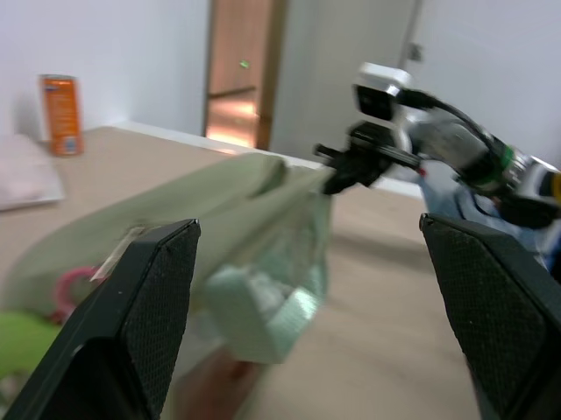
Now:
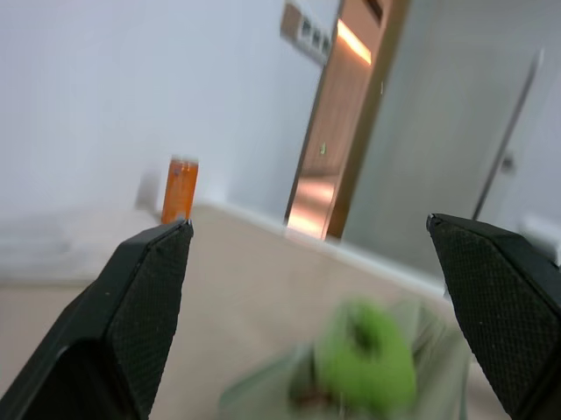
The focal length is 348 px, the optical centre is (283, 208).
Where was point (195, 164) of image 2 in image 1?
[71, 78]
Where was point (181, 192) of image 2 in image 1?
[63, 111]
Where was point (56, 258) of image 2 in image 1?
out of view
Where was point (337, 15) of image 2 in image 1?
out of view
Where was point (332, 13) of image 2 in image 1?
out of view
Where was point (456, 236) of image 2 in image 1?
on the gripper
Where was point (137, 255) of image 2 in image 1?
on the gripper
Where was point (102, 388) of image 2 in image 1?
on the gripper
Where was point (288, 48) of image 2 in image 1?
out of view
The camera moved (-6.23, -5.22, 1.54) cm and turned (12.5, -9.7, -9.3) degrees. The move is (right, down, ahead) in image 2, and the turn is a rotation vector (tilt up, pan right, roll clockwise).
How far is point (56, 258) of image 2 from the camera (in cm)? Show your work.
Same point in image 1: out of view, so can't triangulate
Depth ≈ 43.5 cm
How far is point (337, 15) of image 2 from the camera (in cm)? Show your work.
Same point in image 1: out of view, so can't triangulate
Depth ≈ 118.7 cm
